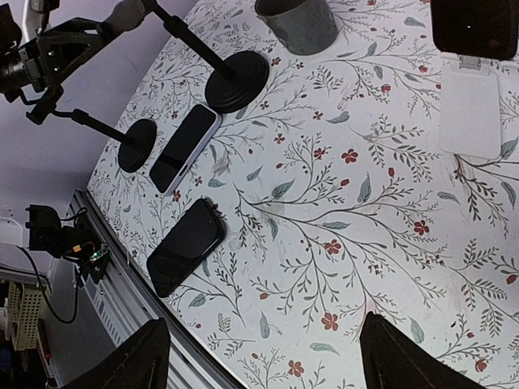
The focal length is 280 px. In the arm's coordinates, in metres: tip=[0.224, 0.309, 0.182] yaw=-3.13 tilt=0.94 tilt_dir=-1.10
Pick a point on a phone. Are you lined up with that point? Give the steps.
Phone: at (199, 126)
Where the gripper would land, going straight down: (359, 305)
Offset right in the picture: about -0.199 m
Offset up in the picture: about 0.256 m
Picture right, in the arm's axes = (cos(yaw), sin(yaw)) = (cos(-3.13), sin(-3.13)) = (-1.000, -0.012)
Picture up, in the arm's axes = (-sin(yaw), cos(yaw)) = (0.012, -1.000)
Move = offset right * picture right + offset up * picture up = -0.199 * (-1.000, -0.012) + 0.256 * (0.012, -1.000) = (0.202, -0.254) m
Target = tip + move = (0.224, 0.309) + (0.202, -0.254) = (0.426, 0.055) m
Length of the move = sqrt(0.202^2 + (-0.254)^2) = 0.325 m
Lined up (within 0.02 m)? 0.325 >= 0.02, so no
